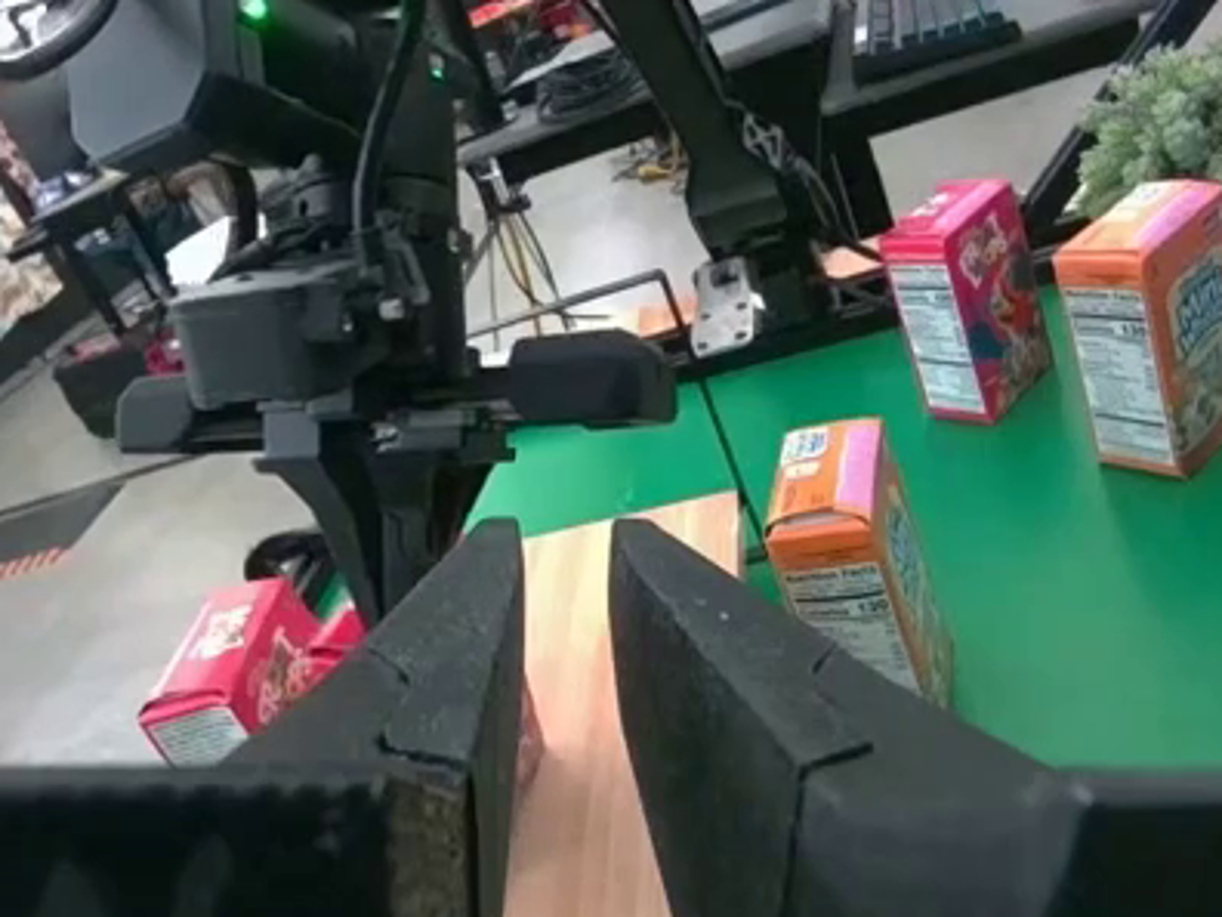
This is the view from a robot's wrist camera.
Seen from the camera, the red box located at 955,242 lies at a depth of 54.2 centimeters.
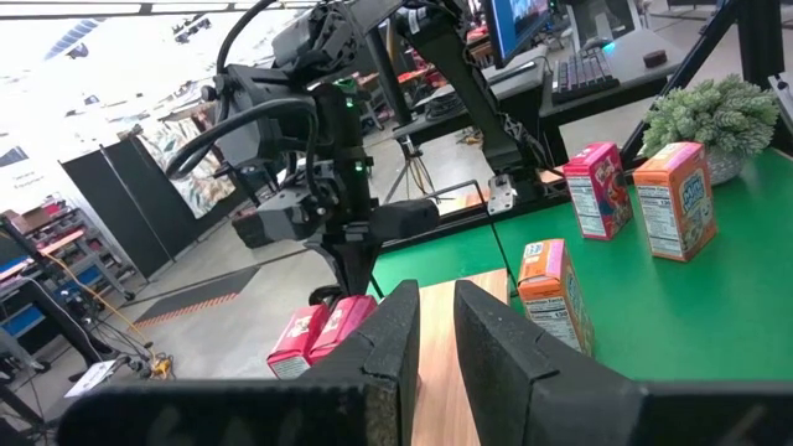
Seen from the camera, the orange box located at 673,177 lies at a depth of 43.7 centimeters.
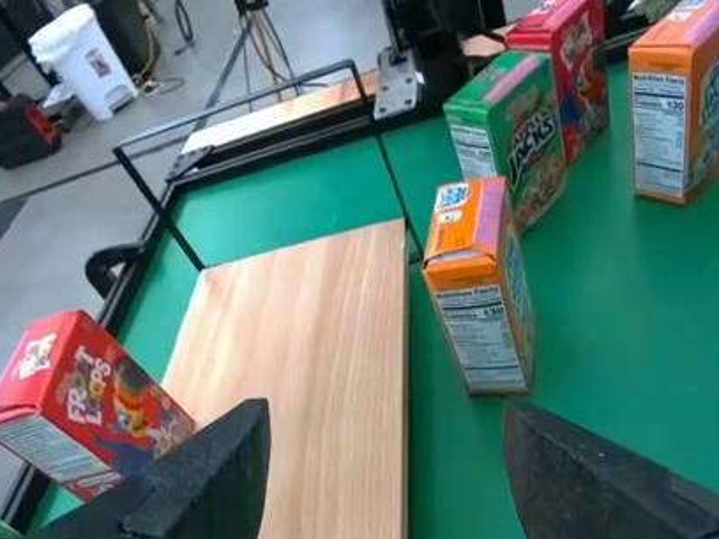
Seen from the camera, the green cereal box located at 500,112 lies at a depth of 39.4 centimeters.
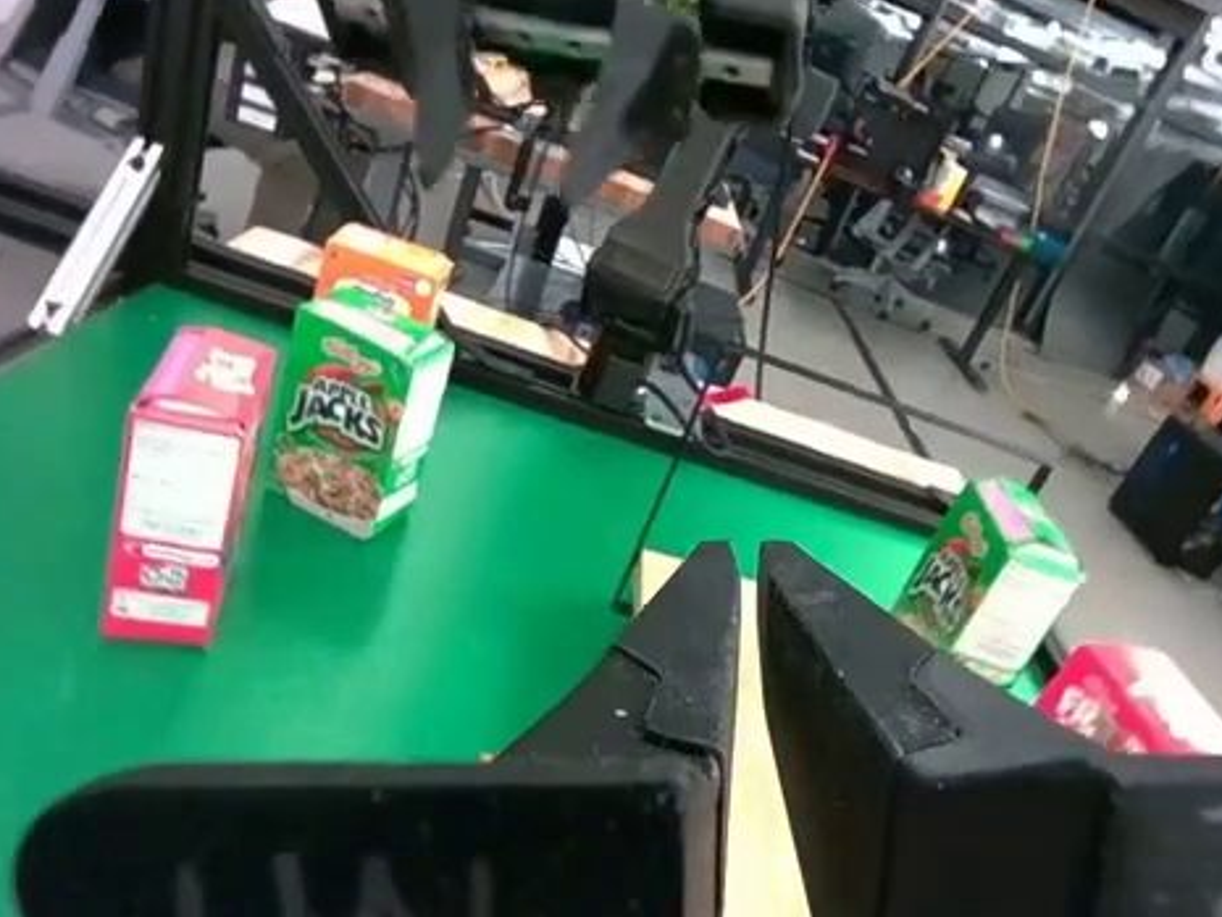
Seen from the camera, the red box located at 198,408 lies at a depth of 32.7 centimeters.
